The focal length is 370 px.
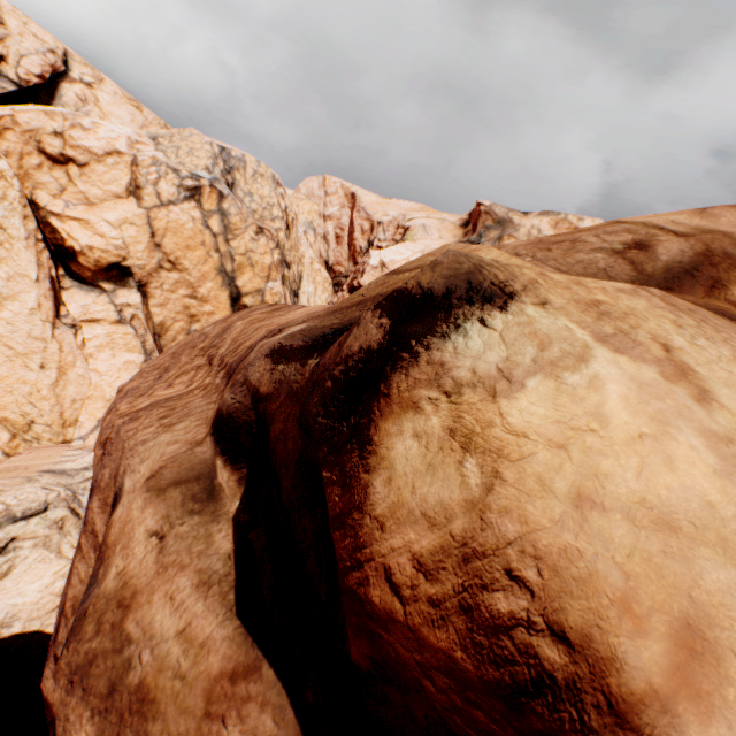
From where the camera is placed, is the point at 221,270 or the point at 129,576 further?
the point at 221,270

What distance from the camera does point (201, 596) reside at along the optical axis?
10.5 feet

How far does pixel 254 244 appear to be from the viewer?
29281 millimetres

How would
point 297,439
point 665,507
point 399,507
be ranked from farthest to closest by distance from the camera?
point 297,439 → point 399,507 → point 665,507

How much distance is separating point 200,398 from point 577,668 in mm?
6133

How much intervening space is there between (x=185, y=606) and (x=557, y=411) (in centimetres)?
345

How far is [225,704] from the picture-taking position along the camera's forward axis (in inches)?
105

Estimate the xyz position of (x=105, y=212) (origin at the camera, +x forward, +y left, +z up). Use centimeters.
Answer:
(2211, 1579, 936)

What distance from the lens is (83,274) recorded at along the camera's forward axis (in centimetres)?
2205

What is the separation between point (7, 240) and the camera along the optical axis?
18.2 meters

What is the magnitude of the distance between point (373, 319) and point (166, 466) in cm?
400

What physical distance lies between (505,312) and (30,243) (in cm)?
2625

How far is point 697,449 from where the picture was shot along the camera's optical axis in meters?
1.18

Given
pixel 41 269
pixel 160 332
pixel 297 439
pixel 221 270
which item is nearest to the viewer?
pixel 297 439

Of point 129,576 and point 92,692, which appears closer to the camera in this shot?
point 92,692

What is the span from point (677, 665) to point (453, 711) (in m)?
0.67

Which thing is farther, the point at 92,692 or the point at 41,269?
the point at 41,269

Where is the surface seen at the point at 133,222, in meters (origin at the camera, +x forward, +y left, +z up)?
(22.88, 14.55, 9.04)

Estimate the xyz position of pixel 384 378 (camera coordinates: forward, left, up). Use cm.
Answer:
(177, -8, -5)

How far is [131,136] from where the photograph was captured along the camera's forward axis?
79.4 feet

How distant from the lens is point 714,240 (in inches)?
168

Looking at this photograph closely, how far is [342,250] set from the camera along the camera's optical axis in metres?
44.9

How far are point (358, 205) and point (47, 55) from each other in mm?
27521
